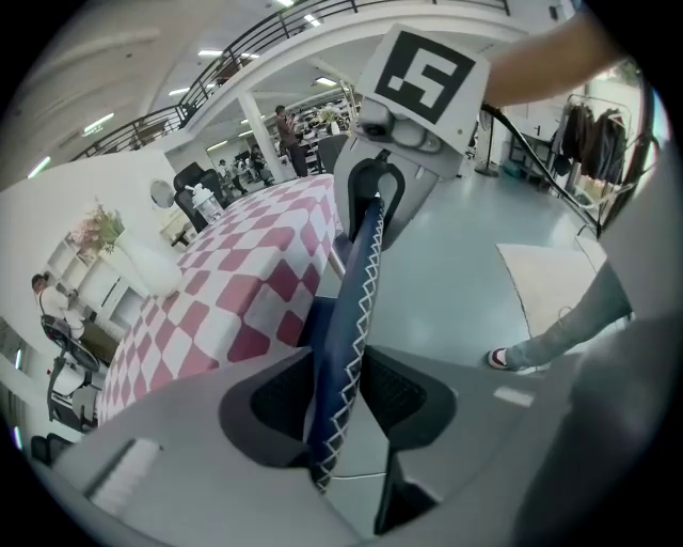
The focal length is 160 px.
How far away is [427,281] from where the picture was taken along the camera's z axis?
3.161 feet

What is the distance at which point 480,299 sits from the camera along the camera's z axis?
0.767 meters

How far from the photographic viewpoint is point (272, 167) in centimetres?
337.3

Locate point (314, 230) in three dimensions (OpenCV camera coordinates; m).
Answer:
(-0.063, -0.108, 0.422)

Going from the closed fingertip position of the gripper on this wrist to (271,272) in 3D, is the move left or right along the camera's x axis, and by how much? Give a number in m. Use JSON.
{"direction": "left", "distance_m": 0.130}

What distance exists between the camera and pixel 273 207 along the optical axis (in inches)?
17.55

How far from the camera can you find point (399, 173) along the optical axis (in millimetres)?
130

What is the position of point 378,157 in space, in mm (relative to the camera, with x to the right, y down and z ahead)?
(38, -104, 128)

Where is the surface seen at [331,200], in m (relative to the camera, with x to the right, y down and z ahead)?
(-0.021, -0.237, 0.517)

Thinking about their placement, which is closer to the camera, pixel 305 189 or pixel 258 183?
pixel 305 189

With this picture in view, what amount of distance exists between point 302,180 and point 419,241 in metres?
1.030

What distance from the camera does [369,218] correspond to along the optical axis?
0.487ft

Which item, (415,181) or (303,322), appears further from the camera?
(303,322)

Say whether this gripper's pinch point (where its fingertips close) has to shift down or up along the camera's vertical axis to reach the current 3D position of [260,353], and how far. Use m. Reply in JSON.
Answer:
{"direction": "down", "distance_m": 0.098}

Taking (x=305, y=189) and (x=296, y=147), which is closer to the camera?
(x=305, y=189)

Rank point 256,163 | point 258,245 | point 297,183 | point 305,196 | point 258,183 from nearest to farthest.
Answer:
1. point 258,245
2. point 305,196
3. point 297,183
4. point 256,163
5. point 258,183

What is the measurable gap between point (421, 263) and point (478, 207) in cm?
106.8

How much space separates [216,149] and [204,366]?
7.057m

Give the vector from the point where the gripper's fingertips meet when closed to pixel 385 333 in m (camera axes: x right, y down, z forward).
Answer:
(0.259, 0.300, 0.725)

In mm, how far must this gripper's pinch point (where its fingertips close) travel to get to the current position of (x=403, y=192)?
139

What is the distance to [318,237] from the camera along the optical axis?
17.59 inches

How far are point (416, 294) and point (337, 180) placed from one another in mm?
950

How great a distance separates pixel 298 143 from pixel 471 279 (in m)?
3.781

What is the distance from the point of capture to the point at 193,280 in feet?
1.046

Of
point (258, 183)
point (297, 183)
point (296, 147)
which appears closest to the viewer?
point (297, 183)

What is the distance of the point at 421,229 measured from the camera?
129.4 cm

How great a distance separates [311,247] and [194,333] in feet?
1.033
